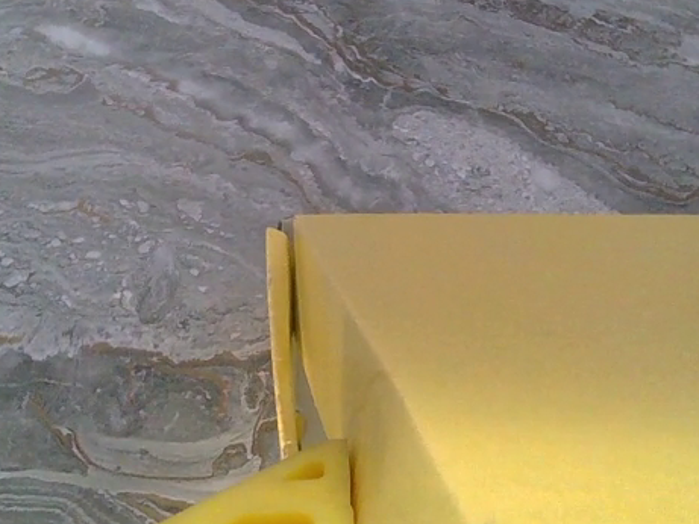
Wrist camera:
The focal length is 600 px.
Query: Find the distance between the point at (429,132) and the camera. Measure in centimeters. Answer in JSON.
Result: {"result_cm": 24.3}
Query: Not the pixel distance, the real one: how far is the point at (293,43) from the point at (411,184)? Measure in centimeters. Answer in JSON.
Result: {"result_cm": 9.3}
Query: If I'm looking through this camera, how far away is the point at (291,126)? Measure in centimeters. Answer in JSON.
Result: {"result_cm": 23.2}
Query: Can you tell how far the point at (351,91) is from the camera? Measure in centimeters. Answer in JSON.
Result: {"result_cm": 25.0}
